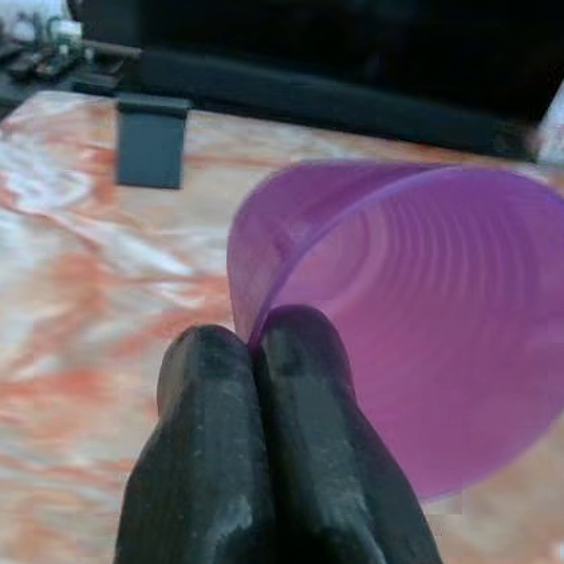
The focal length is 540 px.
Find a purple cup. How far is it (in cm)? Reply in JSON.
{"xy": [460, 277], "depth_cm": 14.7}
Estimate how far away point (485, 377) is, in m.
0.138
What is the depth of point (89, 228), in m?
0.462
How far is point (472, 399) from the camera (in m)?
0.137
